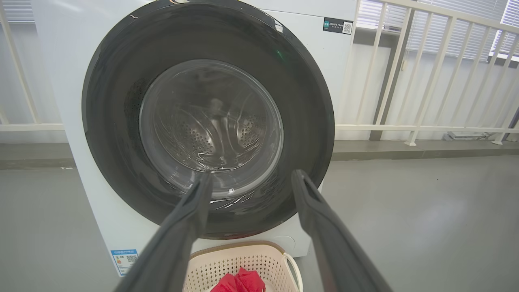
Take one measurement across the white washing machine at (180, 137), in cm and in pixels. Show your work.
True size ≈ 52.9 cm
Opposite edges: (67, 137), (333, 137)
Apparent size = 333 − 67 = 266 px
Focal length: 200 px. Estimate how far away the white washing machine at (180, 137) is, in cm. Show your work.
Depth = focal length × true size ÷ apparent size = 200 × 52.9 ÷ 266 = 39.8 cm
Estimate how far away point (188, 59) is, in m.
0.359
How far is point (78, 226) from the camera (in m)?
0.738
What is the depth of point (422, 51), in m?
1.345
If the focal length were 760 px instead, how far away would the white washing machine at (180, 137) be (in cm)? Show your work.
Depth = focal length × true size ÷ apparent size = 760 × 52.9 ÷ 266 = 151.1 cm
